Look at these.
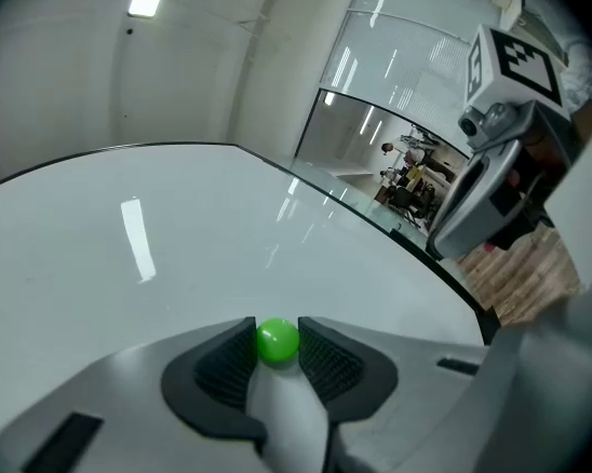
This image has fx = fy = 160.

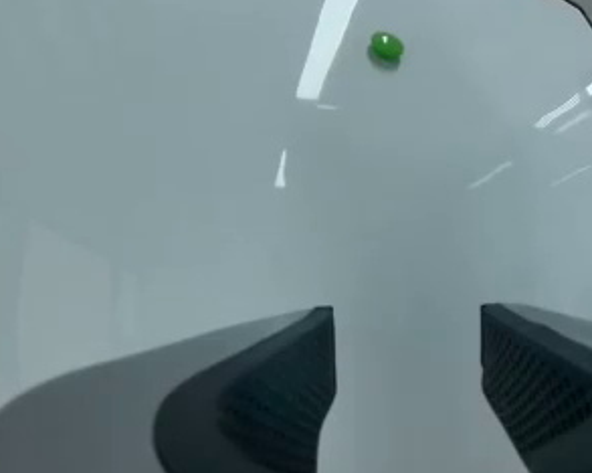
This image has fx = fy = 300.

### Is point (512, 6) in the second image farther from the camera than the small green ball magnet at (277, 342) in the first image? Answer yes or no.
Yes

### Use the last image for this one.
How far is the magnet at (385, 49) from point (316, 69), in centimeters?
~6.3 centimetres

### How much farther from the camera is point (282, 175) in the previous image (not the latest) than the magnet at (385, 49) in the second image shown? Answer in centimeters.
19.7 centimetres

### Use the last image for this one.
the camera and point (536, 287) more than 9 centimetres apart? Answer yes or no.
Yes

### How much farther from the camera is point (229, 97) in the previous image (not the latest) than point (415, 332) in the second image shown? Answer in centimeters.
171.0 centimetres

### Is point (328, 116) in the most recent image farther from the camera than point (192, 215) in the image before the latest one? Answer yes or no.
Yes

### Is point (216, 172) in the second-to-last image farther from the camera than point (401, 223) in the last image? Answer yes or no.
Yes

